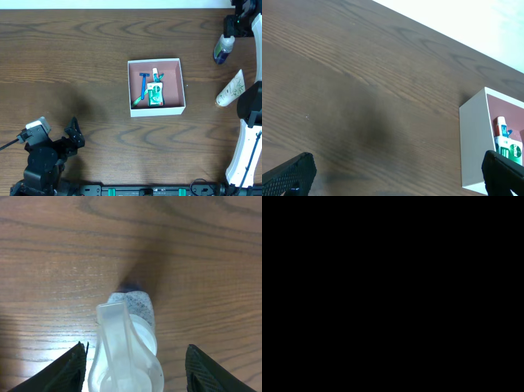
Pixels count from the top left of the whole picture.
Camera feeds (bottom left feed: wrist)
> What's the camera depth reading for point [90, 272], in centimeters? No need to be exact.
24
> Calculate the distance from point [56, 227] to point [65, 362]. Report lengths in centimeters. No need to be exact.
21
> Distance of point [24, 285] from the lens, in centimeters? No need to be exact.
24
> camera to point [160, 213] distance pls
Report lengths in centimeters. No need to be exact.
23
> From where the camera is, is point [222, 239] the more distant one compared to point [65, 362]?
Yes
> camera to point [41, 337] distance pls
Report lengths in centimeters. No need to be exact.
24
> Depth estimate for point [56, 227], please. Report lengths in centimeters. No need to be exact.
23
